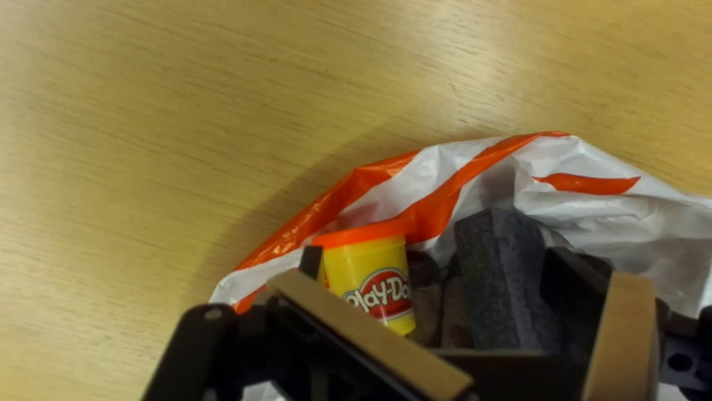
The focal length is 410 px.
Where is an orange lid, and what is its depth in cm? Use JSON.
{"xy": [386, 229], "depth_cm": 19.0}
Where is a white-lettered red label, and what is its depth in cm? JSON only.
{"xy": [381, 297], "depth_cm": 18.8}
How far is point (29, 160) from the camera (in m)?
0.240
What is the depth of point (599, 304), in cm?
12.6
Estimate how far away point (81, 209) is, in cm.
24.8
